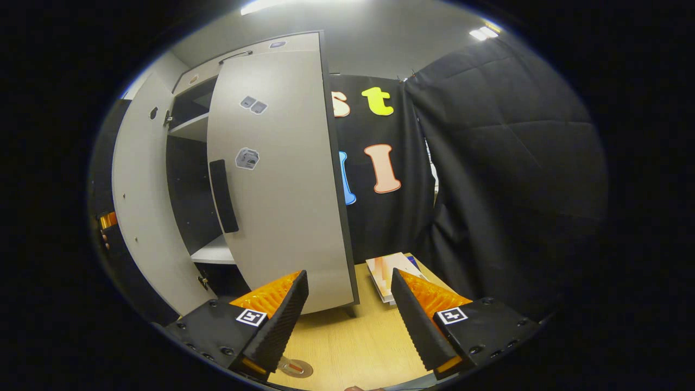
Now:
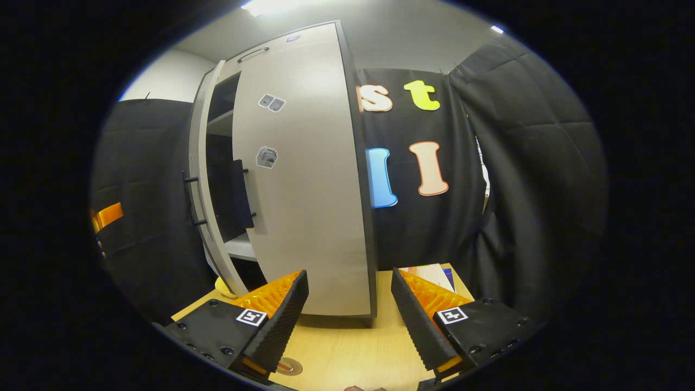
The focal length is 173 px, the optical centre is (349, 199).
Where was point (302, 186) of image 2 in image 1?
[283, 186]
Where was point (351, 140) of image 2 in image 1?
[327, 142]
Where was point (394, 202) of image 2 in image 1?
[353, 200]
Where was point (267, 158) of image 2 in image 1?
[248, 160]
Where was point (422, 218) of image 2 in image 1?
[380, 213]
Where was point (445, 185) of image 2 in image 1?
[398, 183]
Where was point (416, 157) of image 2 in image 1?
[370, 159]
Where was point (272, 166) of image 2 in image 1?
[253, 167]
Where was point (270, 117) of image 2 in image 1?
[252, 118]
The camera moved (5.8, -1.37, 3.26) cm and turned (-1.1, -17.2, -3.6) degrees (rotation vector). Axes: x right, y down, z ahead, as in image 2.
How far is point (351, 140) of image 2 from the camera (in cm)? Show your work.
In image 1: (327, 142)
Lens distortion: too large to triangulate
Estimated depth: about 28.2 cm
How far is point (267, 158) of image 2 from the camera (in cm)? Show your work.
In image 1: (248, 160)
Lens distortion: too large to triangulate
Estimated depth: about 28.5 cm
